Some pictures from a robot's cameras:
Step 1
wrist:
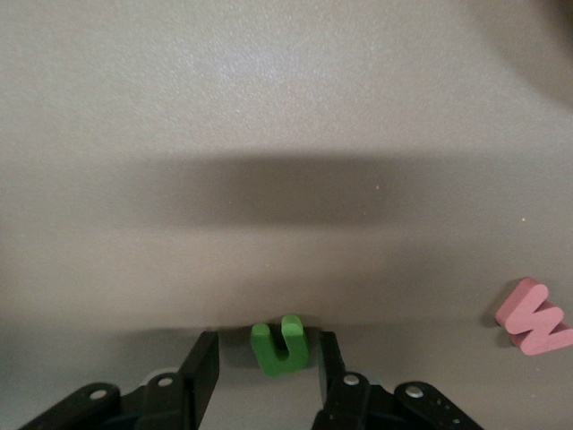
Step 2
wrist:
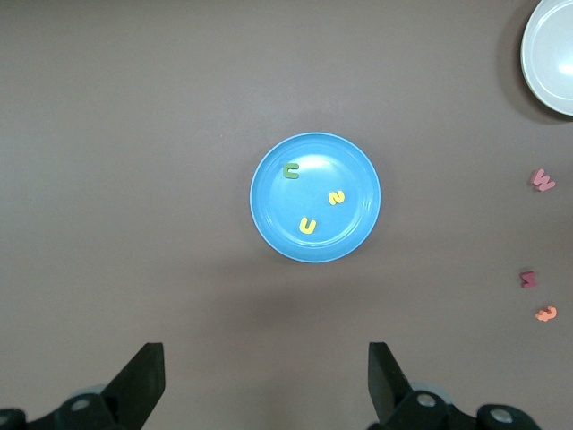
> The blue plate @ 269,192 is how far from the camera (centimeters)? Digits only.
53.7
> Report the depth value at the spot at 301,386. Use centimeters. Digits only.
58.7
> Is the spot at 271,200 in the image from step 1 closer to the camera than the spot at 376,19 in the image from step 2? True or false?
True.
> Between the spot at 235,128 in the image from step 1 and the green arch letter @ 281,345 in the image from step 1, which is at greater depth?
green arch letter @ 281,345 in the image from step 1
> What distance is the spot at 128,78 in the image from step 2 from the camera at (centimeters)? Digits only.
52.4
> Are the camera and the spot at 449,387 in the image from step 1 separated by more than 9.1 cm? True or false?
True.
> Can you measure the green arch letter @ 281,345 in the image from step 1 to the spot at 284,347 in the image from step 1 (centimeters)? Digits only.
0.2
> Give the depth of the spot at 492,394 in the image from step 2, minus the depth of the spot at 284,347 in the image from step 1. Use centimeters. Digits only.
43.0
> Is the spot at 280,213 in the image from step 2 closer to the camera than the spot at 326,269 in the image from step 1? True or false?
False.
